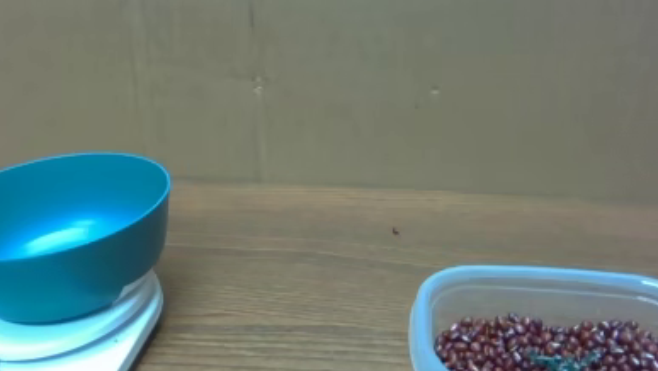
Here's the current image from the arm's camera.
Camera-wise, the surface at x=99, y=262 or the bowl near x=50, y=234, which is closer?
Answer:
the surface at x=99, y=262
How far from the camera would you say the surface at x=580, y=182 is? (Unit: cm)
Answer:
60.1 cm
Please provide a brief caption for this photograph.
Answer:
Blue bowl and container of red beans
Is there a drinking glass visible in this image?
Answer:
No
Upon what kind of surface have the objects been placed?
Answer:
The objects rest on a brown surface with a wood-grain appearance.
